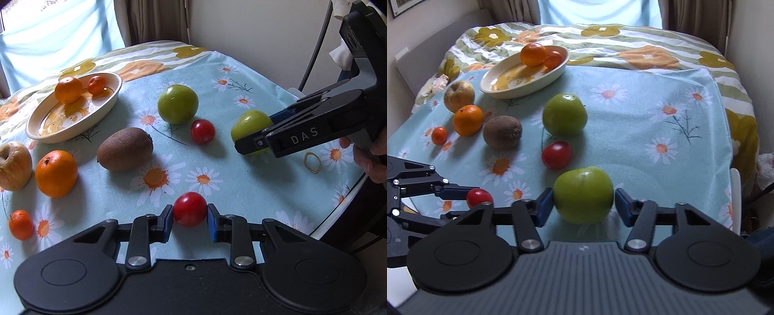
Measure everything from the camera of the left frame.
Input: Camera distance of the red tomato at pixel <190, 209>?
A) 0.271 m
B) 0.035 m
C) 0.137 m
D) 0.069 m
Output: C
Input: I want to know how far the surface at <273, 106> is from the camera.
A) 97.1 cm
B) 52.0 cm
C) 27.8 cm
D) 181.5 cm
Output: C
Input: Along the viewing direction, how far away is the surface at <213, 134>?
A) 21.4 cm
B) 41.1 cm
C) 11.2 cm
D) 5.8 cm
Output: A
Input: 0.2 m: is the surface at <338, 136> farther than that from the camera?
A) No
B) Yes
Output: A
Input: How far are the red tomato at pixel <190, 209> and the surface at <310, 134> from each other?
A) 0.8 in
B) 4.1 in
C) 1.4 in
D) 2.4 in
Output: B
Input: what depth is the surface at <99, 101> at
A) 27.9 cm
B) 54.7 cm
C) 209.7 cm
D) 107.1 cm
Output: A
